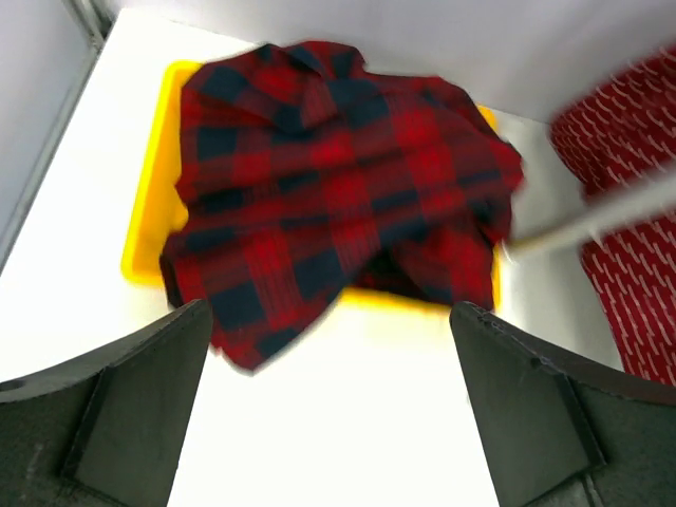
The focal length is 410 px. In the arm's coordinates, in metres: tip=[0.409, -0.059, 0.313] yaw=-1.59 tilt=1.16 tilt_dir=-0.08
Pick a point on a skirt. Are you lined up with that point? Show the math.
Skirt: pixel (338, 180)
Where the gripper would land if lowered straight down: (293, 354)
Error right in the image ~ 0.029 m
Error up in the image ~ 0.152 m
Image right, in the arm's axes = (cos(yaw), sin(yaw)) = (cos(-1.59), sin(-1.59)) = (-0.019, -1.000)
Image up, in the arm's axes = (-sin(yaw), cos(yaw)) = (1.000, -0.019)
Move = error right * image right + error up * image up = 0.029 * (-0.019, -1.000) + 0.152 * (1.000, -0.019) = (0.151, -0.032) m
New position = tip + move = (0.409, -0.059) + (0.151, -0.032) = (0.560, -0.091) m
Length of the move = sqrt(0.151**2 + (-0.032)**2) = 0.154 m
Lined up (within 0.02 m)? 0.154 >= 0.02, so no
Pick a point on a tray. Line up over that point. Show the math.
Tray: pixel (146, 217)
Where the gripper would land if lowered straight down: (293, 354)
Error right in the image ~ -0.152 m
Error up in the image ~ 0.126 m
Image right, in the arm's axes = (cos(yaw), sin(yaw)) = (cos(-1.59), sin(-1.59)) = (-0.019, -1.000)
Image up, in the arm's axes = (-sin(yaw), cos(yaw)) = (1.000, -0.019)
Move = error right * image right + error up * image up = -0.152 * (-0.019, -1.000) + 0.126 * (1.000, -0.019) = (0.129, 0.150) m
New position = tip + move = (0.409, -0.059) + (0.129, 0.150) = (0.538, 0.091) m
Length of the move = sqrt(0.129**2 + 0.150**2) = 0.198 m
Lined up to begin with (within 0.02 m)? 0.198 >= 0.02, so no
